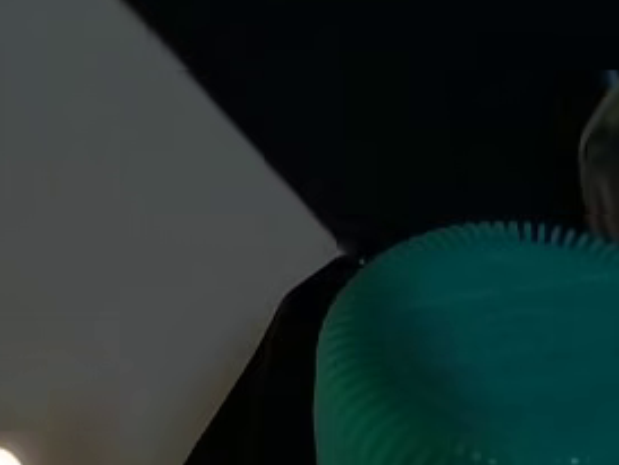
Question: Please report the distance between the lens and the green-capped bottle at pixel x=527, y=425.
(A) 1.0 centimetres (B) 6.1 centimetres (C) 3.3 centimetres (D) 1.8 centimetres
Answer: (B) 6.1 centimetres

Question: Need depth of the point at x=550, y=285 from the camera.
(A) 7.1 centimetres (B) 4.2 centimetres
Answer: (A) 7.1 centimetres

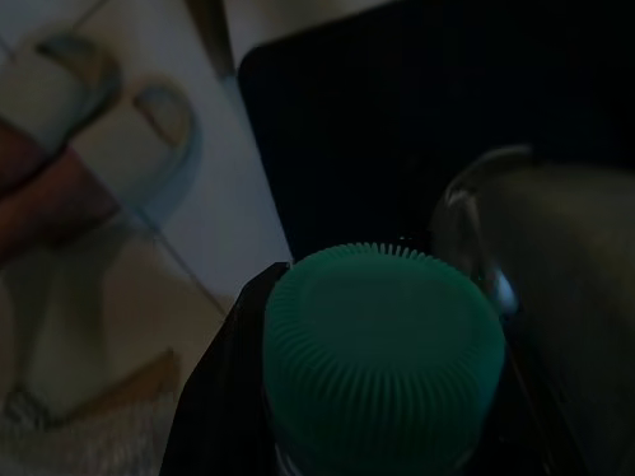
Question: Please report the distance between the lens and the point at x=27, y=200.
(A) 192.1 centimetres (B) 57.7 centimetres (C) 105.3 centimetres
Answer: (B) 57.7 centimetres

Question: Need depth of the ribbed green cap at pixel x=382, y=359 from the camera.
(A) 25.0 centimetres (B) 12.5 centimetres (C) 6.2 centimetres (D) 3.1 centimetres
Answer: (C) 6.2 centimetres

